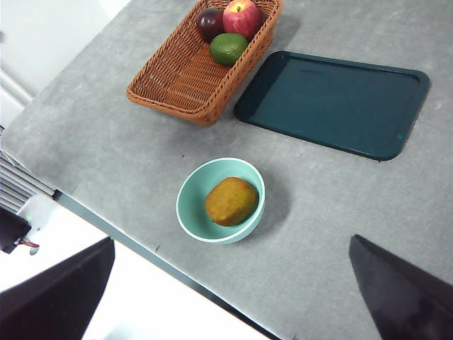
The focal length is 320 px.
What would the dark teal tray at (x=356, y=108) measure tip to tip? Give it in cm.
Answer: Approx. 27 centimeters
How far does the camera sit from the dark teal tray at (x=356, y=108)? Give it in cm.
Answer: Approx. 48 centimeters
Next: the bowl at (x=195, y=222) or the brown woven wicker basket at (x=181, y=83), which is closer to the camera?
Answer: The bowl
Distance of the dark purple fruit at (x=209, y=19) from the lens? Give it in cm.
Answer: Approx. 60 centimeters
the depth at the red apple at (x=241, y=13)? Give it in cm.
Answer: Approx. 56 centimeters
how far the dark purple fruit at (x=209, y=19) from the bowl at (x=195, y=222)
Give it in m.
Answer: Approx. 0.39 meters
